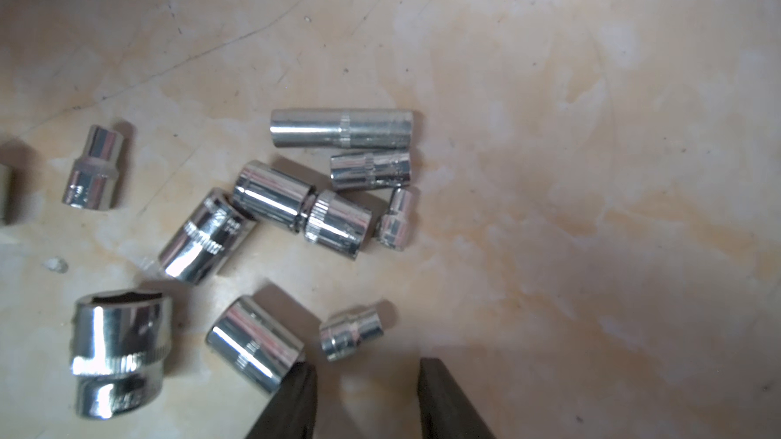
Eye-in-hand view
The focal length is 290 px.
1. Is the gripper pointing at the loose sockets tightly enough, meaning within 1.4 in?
No.
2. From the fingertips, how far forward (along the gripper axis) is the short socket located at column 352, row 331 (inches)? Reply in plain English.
About 0.3 in, forward only.
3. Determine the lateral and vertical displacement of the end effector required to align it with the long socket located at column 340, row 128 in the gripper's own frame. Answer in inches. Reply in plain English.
The alignment correction needed for the long socket located at column 340, row 128 in gripper coordinates is 0.3 in to the left and 2.7 in up.
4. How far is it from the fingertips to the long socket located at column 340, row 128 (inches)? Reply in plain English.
3.1 in from the fingertips.
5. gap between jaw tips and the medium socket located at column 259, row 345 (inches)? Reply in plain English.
It's 1.4 in.
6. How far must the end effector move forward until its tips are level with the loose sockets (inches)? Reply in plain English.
Estimated 0.8 in.
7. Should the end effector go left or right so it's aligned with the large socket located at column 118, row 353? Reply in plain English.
Left, as far as I can tell.
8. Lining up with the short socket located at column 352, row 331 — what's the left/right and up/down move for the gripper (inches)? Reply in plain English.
Just 0.2 in to the left and 0.6 in up.
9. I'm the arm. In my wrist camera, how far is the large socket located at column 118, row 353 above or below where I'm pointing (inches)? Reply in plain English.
0.7 in up.
